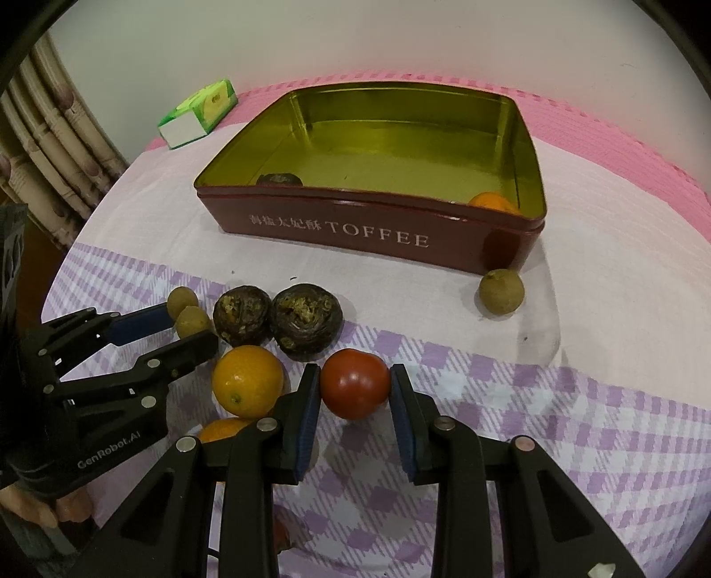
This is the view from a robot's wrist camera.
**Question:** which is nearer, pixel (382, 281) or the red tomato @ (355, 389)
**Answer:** The red tomato @ (355, 389) is the nearer one.

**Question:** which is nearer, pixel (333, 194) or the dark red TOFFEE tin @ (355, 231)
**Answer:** Pixel (333, 194) is the nearer one.

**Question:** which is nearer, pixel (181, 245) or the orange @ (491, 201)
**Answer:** The orange @ (491, 201) is the nearer one.

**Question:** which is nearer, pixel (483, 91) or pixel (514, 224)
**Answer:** Pixel (514, 224) is the nearer one.

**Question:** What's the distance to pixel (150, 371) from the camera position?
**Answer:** 0.099 metres from the camera.

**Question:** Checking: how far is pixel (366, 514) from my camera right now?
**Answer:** Close to 0.106 metres.

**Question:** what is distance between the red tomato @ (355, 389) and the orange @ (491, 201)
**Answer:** Just about 0.121 metres.

